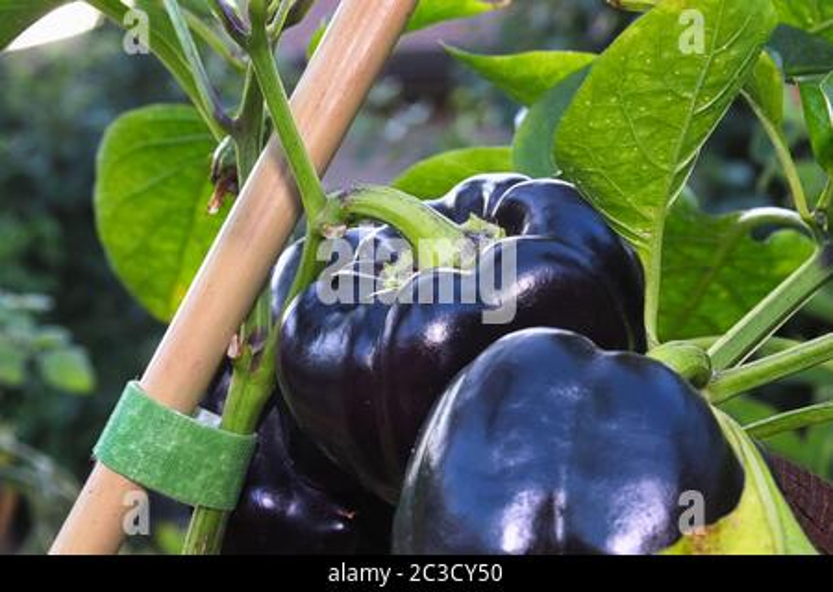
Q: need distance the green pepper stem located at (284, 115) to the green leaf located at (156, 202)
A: about 180 millimeters
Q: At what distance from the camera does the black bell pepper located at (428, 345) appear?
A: about 444 millimeters
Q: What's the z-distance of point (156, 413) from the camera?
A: about 472 millimeters
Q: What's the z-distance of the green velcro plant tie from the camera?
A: about 471 millimeters
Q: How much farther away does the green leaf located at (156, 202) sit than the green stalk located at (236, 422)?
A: about 161 millimeters
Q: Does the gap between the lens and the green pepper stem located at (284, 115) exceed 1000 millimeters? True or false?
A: false
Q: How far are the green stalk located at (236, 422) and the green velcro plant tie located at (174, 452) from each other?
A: about 20 millimeters
